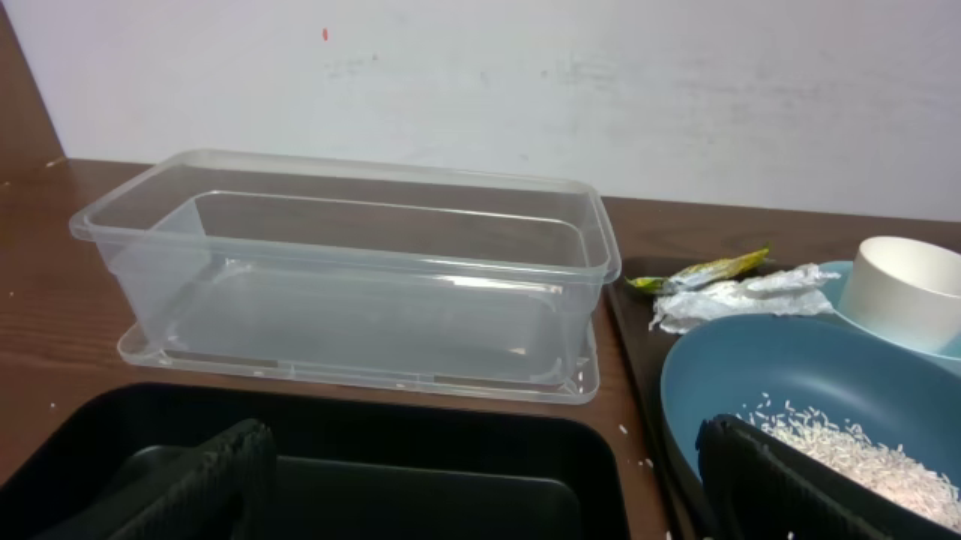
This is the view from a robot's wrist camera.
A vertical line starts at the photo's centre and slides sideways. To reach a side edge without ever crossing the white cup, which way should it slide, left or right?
Left

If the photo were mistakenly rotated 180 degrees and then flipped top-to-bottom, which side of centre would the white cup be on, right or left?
Left

